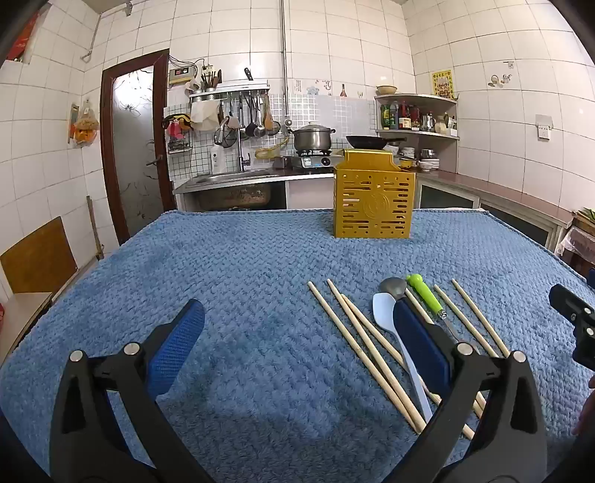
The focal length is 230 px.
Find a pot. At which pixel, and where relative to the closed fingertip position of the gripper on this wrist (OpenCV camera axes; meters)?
(312, 138), offset (0.098, -0.653, 1.211)

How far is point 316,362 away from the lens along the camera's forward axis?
0.598ft

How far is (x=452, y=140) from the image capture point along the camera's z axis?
4.969 ft

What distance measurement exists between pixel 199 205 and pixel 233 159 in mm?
545

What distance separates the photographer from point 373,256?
36.1 centimetres

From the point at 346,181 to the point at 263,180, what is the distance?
0.850 meters

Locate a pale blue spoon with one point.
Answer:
(394,334)

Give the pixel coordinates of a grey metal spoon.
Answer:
[392,286]

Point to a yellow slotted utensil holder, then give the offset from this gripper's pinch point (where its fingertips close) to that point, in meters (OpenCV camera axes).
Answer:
(374, 203), offset (0.142, -0.097, 0.273)

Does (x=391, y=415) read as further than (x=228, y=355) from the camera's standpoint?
No

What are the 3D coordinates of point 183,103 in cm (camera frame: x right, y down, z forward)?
(-85.4, -100.7, 136.4)

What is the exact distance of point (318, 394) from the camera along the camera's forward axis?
15.1 cm

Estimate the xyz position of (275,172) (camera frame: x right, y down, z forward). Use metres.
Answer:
(-0.136, -0.394, 1.366)

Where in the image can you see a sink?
(234, 177)

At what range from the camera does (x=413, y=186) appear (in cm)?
38.4

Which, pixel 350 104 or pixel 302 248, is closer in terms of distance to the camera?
pixel 302 248

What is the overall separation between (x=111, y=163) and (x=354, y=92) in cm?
215.7

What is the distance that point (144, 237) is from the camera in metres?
0.448

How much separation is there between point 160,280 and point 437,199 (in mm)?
1497

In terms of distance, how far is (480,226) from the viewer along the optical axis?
0.469 m

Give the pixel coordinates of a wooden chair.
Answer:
(34, 268)

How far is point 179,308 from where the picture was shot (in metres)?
0.248

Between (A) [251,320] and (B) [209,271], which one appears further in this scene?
(B) [209,271]
